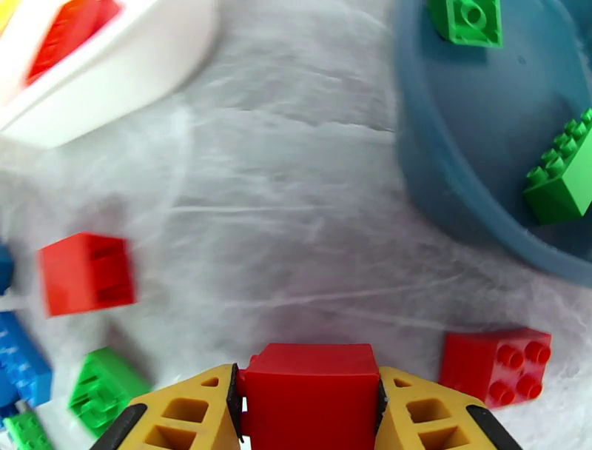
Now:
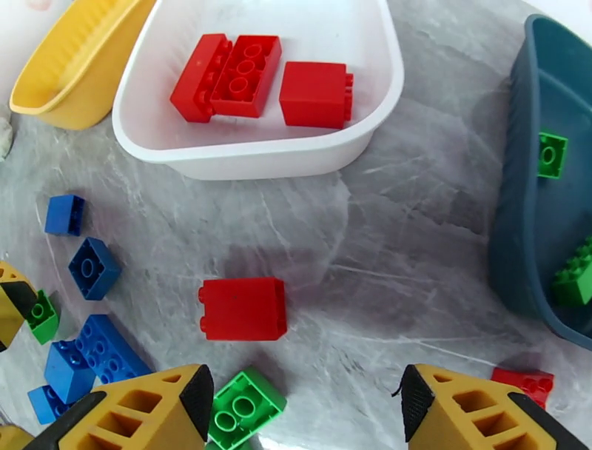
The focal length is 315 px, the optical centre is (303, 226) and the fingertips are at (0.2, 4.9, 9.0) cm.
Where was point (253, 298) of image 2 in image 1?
[68, 261]
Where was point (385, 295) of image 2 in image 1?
[244, 238]
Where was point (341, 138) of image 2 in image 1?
[112, 33]
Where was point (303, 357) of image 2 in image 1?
[158, 334]
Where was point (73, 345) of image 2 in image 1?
out of view
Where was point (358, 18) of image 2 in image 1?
out of view
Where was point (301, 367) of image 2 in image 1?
[158, 347]
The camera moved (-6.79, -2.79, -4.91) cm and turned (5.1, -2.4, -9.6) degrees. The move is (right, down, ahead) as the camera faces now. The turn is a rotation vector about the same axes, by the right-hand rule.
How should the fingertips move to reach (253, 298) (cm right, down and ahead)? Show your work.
Same point in image 1: (68, 261)
Lens distortion: too large to triangulate
Estimated depth ≈ 15.1 cm
Right of the camera = (x - centre x) · depth / focal length = (253 - 303) · 15.1 / 315 = -2.4 cm
Down from the camera = (y - centre y) · depth / focal length = (298 - 226) · 15.1 / 315 = 3.5 cm
From the fingertips = (right, down, depth) - fingertips = (-2.4, 3.5, 15.1) - (0.2, 4.9, 9.0) = (-2.6, -1.4, 6.1) cm
Between the fingers? no
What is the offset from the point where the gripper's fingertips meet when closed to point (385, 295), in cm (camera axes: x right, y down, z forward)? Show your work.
Same point in image 1: (244, 238)
Lens distortion: small
With the camera's turn undone = (244, 238) rotated by (-5.1, 2.4, 9.6) degrees = (254, 257)
Shift in x = 254 - 385 = -131 px
Pixels from centre = 254 - 303 = -49 px
Depth = (focal length · move right - pixels from centre · move ahead) / shift = (315 · (-6.79) - (-49) · (-4.91)) / (-131) = (-2138.85 - 240.59) / (-131) = -2379.44 / (-131) = 18.2 cm
Right of the camera ≈ 5.0 cm
Down from the camera ≈ 4.2 cm
From the fingertips = (right, down, depth) - fingertips = (5.0, 4.2, 18.2) - (0.2, 4.9, 9.0) = (4.8, -0.7, 9.2) cm
Between the fingers? no
